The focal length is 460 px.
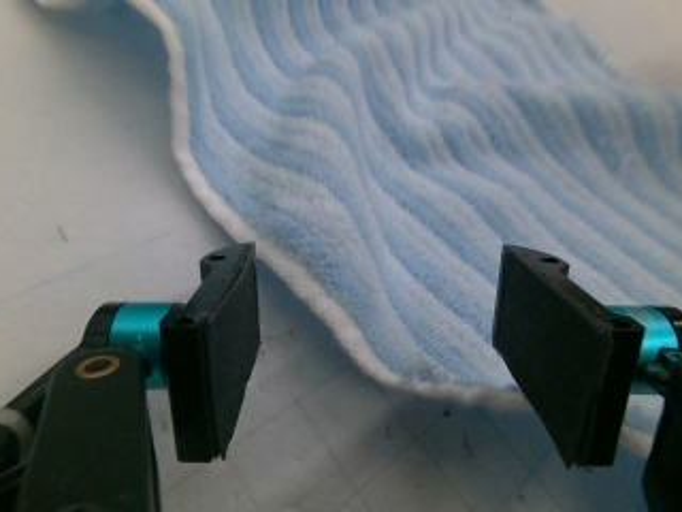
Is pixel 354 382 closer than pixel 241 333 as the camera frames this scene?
No

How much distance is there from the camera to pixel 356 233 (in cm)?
10.7

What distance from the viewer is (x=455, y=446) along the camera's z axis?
0.114 metres

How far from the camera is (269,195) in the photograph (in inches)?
4.36

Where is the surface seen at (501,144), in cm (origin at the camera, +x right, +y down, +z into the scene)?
(6.0, -4.2, 17.3)

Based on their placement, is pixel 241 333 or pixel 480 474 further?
pixel 480 474

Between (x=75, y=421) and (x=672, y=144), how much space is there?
0.219 meters

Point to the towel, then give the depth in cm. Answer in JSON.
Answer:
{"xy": [476, 182], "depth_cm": 16.2}

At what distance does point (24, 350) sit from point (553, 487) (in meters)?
0.128

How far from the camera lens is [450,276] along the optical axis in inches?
4.88

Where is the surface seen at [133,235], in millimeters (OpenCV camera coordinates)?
(-56, -5, 123)

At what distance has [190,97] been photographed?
0.131 m

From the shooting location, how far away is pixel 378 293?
0.106m

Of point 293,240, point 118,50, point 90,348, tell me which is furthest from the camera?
point 118,50

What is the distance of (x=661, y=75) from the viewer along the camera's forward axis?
0.906 ft

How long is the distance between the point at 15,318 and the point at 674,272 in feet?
0.659

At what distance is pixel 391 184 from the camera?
0.146 meters
